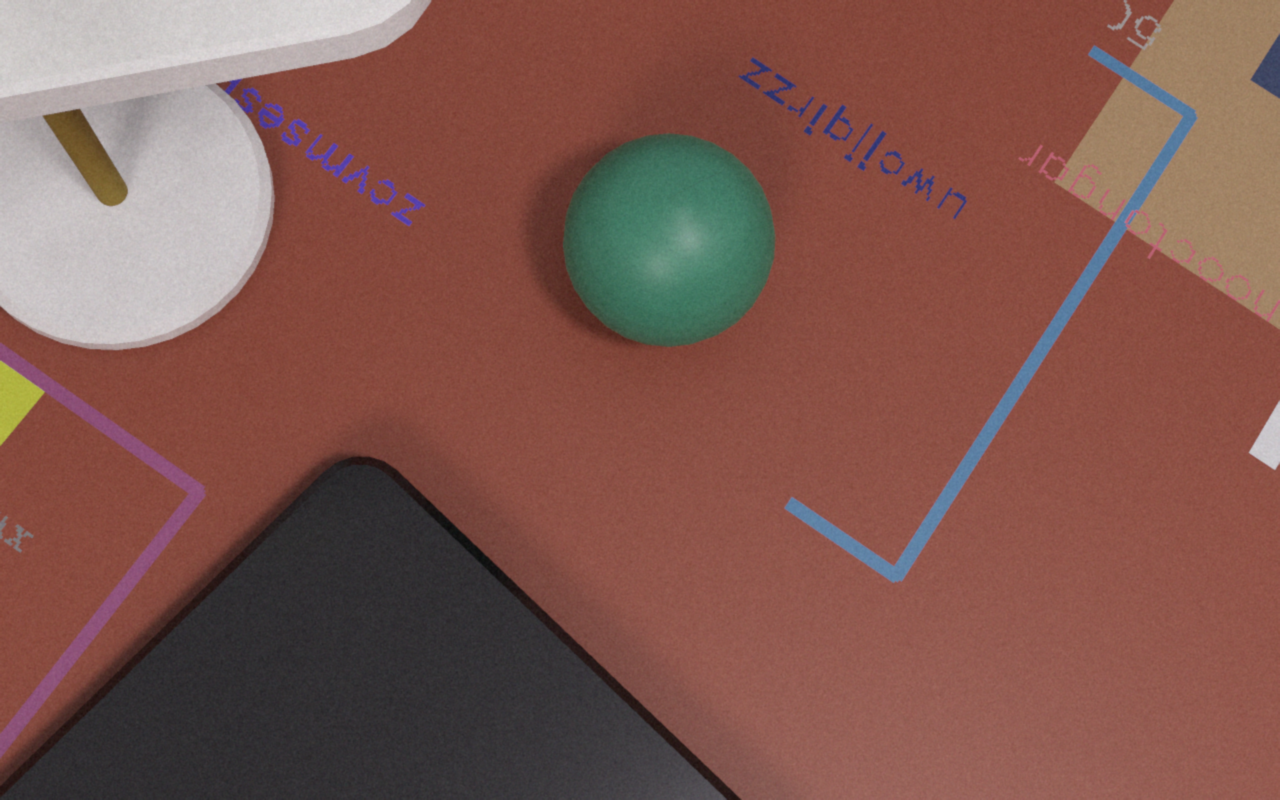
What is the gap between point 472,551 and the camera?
0.296m

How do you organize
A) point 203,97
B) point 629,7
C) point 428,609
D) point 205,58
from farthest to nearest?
point 629,7
point 203,97
point 428,609
point 205,58

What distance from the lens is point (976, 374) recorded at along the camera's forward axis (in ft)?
1.064

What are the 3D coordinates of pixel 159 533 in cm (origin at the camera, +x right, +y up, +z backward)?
(-9.0, -2.5, -30.4)

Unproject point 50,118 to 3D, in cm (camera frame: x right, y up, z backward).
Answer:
(-9.9, 4.7, -27.2)

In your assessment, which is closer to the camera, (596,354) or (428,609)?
(428,609)

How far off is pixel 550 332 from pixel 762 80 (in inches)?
2.77

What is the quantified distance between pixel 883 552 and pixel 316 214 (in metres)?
0.130

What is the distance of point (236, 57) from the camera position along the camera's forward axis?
18.4 centimetres

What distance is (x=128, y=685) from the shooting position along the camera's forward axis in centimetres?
28.5

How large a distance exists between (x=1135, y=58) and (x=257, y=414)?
0.645 feet

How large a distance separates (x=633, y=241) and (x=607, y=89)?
60 mm

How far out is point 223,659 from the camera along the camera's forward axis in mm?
288

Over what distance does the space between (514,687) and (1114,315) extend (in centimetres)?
14.3

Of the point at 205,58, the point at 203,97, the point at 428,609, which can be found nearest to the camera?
the point at 205,58

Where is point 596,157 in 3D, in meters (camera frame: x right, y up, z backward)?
(-0.009, 0.049, -0.330)

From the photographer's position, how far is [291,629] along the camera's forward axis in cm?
29.0

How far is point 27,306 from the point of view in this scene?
0.305 meters

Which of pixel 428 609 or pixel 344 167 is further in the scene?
pixel 344 167

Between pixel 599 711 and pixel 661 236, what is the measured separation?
85 millimetres

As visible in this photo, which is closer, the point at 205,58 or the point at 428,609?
the point at 205,58

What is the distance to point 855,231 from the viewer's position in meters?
0.330

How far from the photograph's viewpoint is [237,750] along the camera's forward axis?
0.932ft
